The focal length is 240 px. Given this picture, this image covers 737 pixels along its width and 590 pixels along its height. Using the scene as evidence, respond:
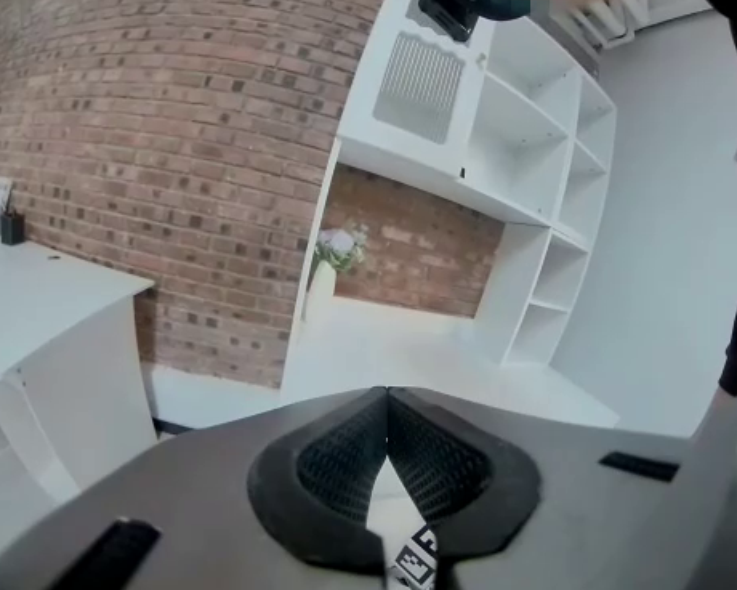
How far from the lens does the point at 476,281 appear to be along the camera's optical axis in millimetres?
970

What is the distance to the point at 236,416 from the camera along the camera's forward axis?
0.85 meters

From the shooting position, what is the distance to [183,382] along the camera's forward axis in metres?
0.82

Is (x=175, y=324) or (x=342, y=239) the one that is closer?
(x=342, y=239)

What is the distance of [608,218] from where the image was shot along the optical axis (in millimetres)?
643

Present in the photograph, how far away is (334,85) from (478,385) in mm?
1008

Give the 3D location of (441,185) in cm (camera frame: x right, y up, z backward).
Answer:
(19.9, 29.9, -60.0)

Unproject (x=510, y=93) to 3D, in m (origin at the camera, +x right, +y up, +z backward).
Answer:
(0.380, 0.537, -0.457)

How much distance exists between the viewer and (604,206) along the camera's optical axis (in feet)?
2.23

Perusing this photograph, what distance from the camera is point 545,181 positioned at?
2.048 feet

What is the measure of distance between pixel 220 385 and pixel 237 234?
596 mm

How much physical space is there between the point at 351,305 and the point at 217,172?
0.61 metres

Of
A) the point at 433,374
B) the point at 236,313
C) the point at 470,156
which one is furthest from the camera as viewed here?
the point at 236,313

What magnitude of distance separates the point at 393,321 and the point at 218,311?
0.62 m

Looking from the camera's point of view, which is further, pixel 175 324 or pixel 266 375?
pixel 266 375

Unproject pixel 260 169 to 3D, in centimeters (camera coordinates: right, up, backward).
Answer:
(-34.4, 38.5, -66.3)

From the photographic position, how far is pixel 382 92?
40.0 centimetres

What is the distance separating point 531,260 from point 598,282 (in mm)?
331

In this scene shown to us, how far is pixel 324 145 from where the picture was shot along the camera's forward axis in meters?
0.68

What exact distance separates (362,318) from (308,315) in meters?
0.19

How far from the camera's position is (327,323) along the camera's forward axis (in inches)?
29.68

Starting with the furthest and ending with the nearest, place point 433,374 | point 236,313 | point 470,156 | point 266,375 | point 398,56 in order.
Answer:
point 266,375 > point 236,313 > point 470,156 > point 433,374 > point 398,56
